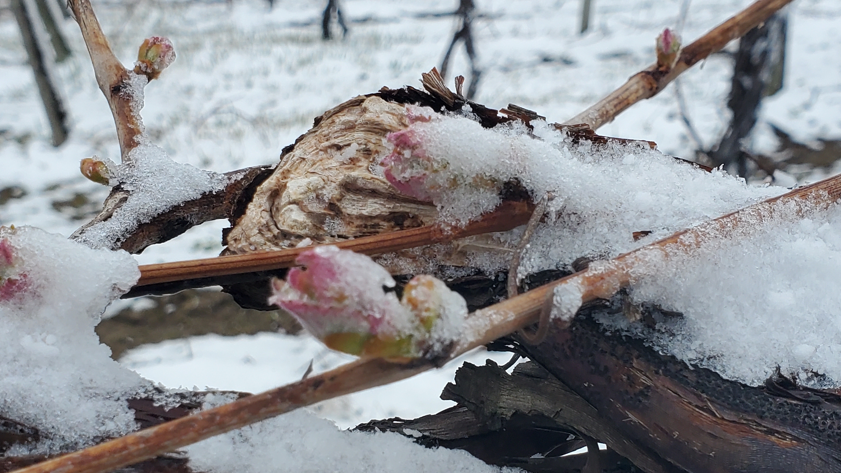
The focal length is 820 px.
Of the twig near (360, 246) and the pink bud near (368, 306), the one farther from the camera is the twig.
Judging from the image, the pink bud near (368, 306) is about 0.9 inches long.
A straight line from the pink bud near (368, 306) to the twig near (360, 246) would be 1.9 inches long.
